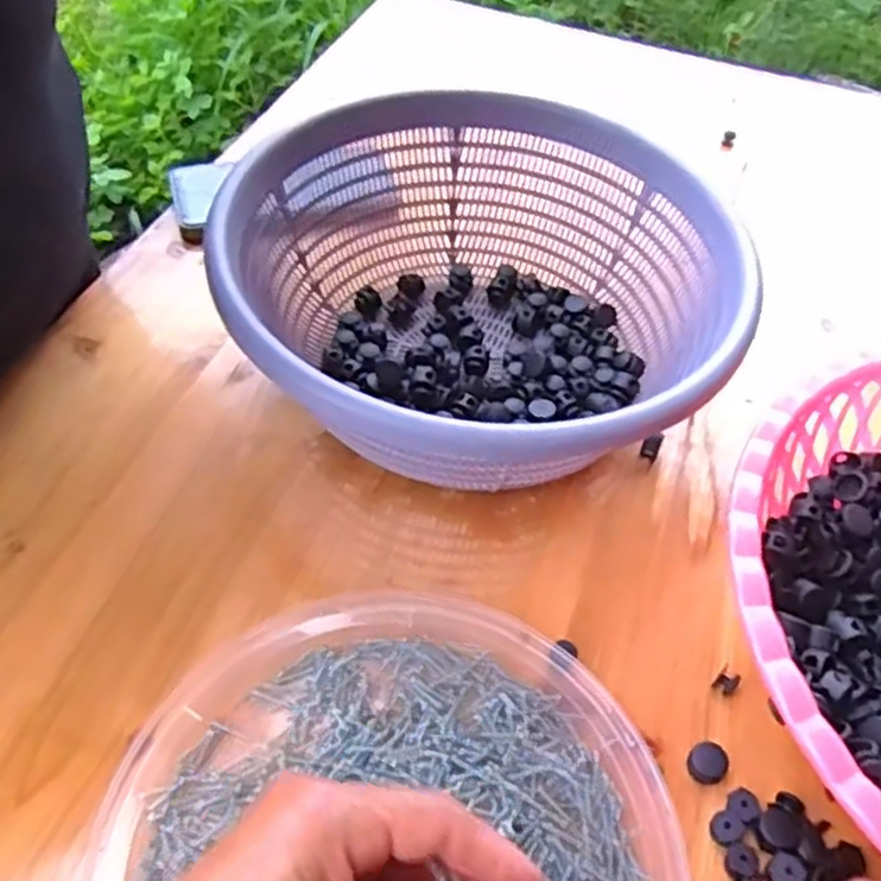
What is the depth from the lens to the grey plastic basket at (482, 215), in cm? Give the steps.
Edges: (210, 291), (762, 291)
Real size across the view ≈ 32.6 cm
Apparent size = 762 − 210 = 552 px
Focal length ≈ 830 px
Distance = focal length × real size ÷ apparent size = 830 × 32.6 ÷ 552 = 49.0 cm
